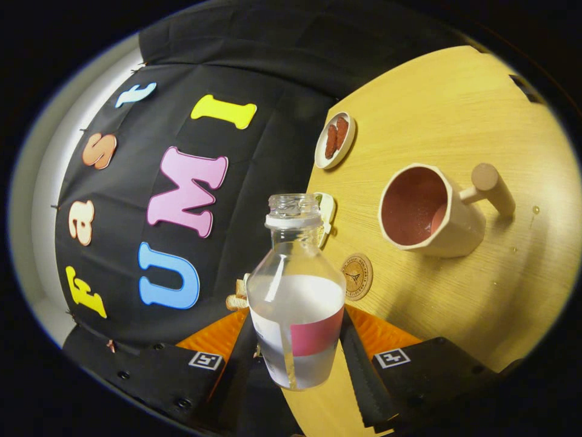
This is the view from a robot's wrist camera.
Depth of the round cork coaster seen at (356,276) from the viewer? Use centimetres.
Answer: 35.9 centimetres
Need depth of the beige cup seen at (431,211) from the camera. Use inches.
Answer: 8.7 inches
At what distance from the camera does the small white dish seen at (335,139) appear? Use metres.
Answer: 0.601 metres
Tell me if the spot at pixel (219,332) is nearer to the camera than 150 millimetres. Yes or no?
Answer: yes
